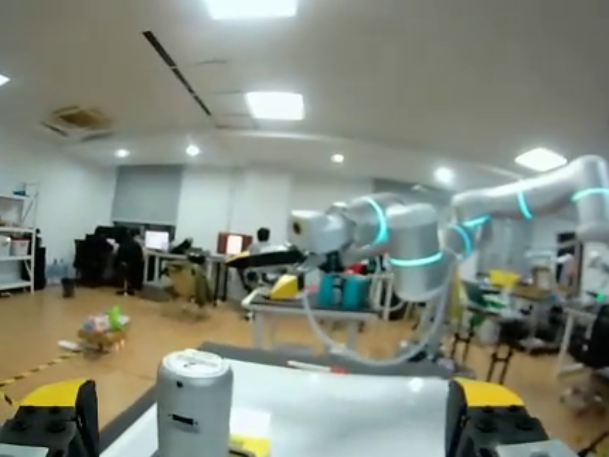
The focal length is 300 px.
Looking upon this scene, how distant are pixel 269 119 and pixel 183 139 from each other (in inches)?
55.64

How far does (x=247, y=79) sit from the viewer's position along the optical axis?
8.730 ft

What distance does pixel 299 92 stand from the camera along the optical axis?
290.3 centimetres

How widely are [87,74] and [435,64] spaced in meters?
3.210

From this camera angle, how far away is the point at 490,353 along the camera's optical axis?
113.85 inches

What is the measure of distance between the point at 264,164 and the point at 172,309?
2.804 m

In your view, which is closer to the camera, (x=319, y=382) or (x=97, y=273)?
(x=319, y=382)

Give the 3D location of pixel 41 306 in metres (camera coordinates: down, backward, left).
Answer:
(0.912, -2.613, 3.305)

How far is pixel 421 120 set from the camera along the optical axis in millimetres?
3159

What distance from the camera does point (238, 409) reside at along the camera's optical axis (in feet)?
1.381

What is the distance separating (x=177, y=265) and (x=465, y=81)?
3776 millimetres

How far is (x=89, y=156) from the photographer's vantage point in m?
4.430

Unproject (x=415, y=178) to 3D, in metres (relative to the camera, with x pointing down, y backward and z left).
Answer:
(-0.898, -5.030, -1.973)

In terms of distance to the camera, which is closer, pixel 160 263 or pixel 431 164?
pixel 431 164

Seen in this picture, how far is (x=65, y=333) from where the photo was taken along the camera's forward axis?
82.44 inches

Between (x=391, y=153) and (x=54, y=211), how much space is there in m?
5.461

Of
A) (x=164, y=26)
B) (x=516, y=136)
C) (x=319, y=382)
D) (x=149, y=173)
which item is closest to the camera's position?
(x=319, y=382)

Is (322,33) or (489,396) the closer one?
(489,396)

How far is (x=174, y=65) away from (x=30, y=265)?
3.721 metres

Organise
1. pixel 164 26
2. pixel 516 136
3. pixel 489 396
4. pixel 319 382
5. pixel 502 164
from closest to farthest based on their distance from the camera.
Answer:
1. pixel 489 396
2. pixel 319 382
3. pixel 164 26
4. pixel 516 136
5. pixel 502 164

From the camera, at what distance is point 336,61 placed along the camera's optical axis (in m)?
2.286

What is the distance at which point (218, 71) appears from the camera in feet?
8.144

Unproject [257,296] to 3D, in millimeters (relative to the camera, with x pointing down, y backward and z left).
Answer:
(377, -1620, 261)
